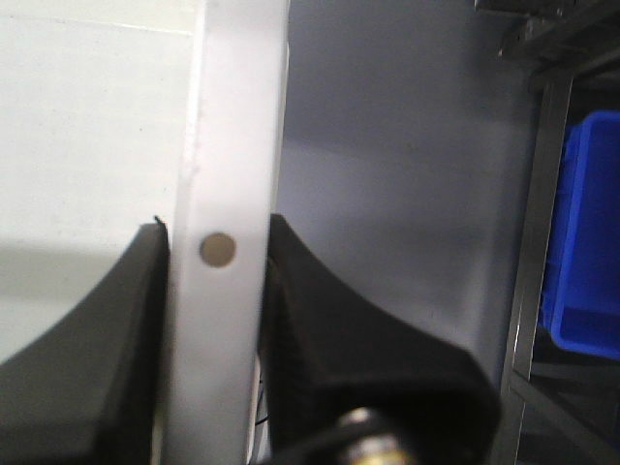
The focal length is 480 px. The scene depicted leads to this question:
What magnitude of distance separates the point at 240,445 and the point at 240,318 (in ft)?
0.078

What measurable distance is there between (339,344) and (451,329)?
105.9cm

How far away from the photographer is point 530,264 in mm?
1026

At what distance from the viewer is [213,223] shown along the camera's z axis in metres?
0.091

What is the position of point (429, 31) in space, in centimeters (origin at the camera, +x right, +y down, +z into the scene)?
(24.3, -37.5, 97.5)

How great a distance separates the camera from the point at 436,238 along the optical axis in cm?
96.4

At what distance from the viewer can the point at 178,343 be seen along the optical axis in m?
0.089

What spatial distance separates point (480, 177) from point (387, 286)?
28.6cm

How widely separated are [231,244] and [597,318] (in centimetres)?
106.3

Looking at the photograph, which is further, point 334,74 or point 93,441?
point 334,74

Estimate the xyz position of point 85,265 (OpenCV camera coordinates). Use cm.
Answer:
(-13.3, 2.9, 28.7)

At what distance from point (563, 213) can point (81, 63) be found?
0.891 metres

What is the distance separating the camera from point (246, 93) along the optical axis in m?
0.095

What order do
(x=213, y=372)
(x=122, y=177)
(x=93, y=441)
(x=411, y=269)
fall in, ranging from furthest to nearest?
(x=411, y=269) > (x=122, y=177) > (x=213, y=372) > (x=93, y=441)

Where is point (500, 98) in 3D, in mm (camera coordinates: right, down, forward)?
(392, -244, 991)

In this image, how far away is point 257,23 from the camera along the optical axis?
0.093 m

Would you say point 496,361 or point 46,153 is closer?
point 46,153

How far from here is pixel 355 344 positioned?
66 millimetres

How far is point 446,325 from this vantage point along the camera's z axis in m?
1.050

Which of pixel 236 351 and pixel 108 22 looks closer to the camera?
pixel 236 351

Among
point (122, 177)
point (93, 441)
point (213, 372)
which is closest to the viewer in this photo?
point (93, 441)

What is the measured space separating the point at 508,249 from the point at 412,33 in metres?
0.502

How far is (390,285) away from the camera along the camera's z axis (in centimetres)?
97.5
